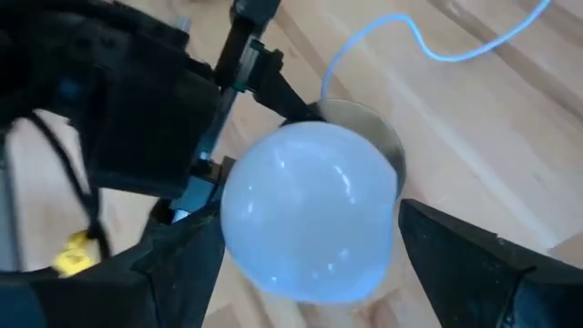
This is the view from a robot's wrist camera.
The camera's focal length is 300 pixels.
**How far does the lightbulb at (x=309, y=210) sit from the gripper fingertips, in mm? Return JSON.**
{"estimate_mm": 22}

